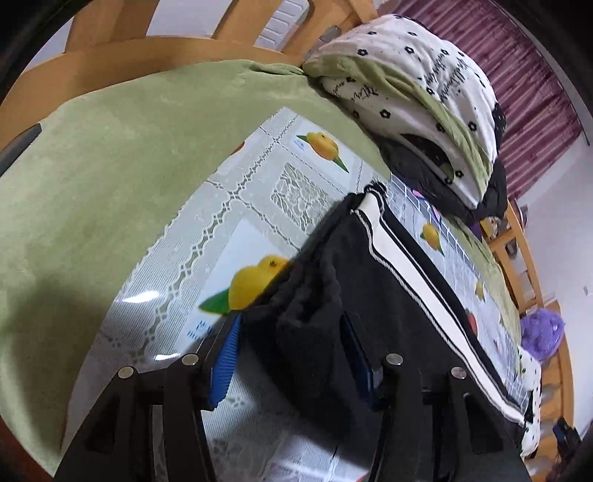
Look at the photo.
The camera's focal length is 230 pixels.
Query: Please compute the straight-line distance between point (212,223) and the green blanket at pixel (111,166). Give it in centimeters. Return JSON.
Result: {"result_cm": 8.3}
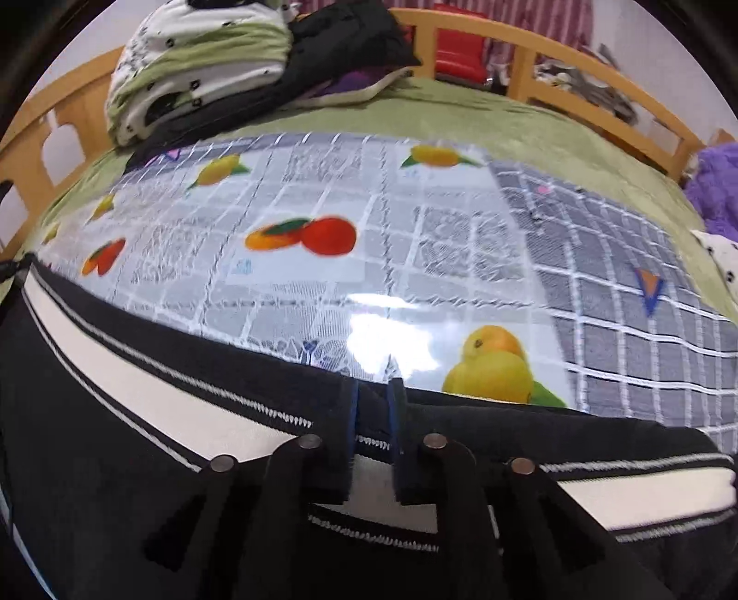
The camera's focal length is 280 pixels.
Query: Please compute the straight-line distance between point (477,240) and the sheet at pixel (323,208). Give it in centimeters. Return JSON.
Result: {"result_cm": 12.4}
